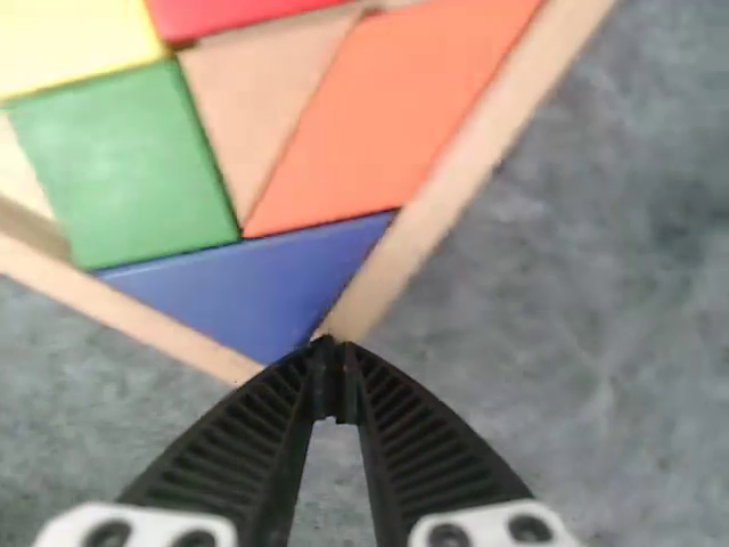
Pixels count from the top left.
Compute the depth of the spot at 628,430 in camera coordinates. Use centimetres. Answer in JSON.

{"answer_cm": 14.1}

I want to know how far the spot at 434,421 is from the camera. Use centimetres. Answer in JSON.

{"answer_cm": 9.7}

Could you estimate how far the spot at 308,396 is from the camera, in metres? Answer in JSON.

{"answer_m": 0.108}

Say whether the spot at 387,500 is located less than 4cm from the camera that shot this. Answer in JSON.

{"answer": false}

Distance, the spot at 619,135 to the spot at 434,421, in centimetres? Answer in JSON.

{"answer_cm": 7.1}

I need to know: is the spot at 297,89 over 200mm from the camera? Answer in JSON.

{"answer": false}

